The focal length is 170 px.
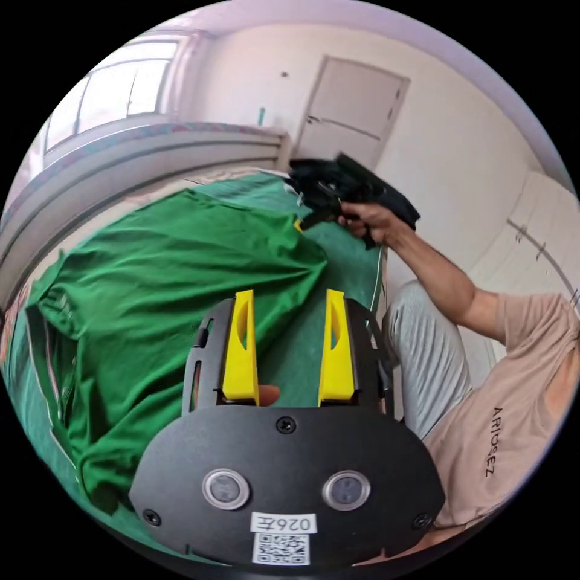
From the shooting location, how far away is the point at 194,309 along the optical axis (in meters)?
0.372

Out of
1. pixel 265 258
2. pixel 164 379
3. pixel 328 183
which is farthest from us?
pixel 328 183

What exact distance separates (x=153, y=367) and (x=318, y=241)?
71.0 centimetres

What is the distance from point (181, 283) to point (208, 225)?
308 mm

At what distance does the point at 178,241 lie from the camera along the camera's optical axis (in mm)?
488

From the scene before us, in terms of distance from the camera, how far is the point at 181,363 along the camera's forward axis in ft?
0.937

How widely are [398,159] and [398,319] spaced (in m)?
3.444

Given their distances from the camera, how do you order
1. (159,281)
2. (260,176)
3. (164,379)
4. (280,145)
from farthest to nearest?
(280,145)
(260,176)
(159,281)
(164,379)

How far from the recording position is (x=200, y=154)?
157.1 cm

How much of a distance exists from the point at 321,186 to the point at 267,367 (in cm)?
91.2

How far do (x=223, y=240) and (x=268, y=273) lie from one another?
210 mm

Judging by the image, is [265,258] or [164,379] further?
[265,258]

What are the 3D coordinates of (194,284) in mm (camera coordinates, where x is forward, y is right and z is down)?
(409, -263, -33)

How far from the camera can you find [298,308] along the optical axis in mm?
456

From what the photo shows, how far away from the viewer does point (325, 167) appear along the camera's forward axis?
0.828 metres

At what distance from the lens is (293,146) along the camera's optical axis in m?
2.735

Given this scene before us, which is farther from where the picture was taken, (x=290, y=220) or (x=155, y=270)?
(x=290, y=220)

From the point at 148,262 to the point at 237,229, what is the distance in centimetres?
34.0

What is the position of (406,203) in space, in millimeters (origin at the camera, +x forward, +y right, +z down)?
(864, 739, -605)

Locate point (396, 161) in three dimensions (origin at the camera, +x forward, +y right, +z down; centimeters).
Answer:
(219.2, 190.5, -248.1)

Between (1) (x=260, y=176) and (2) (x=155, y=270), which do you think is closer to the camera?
(2) (x=155, y=270)

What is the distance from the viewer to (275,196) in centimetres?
95.2

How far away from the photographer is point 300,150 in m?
2.772
